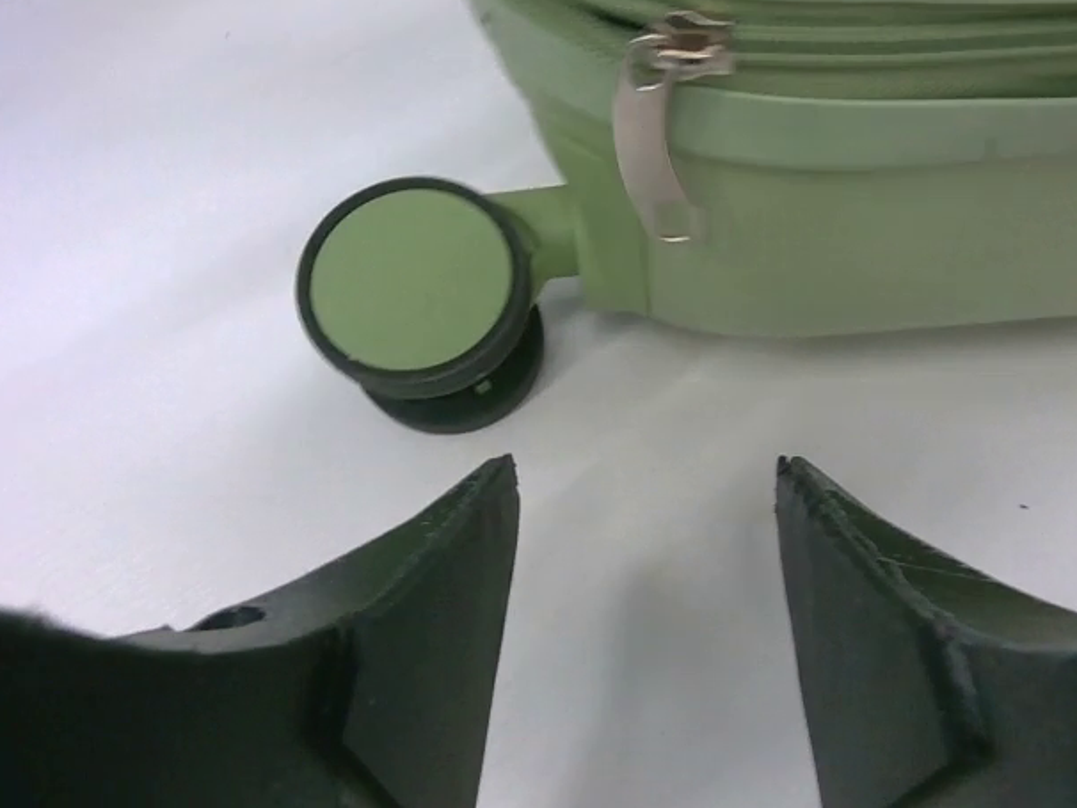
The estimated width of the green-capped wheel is 0.069 m.
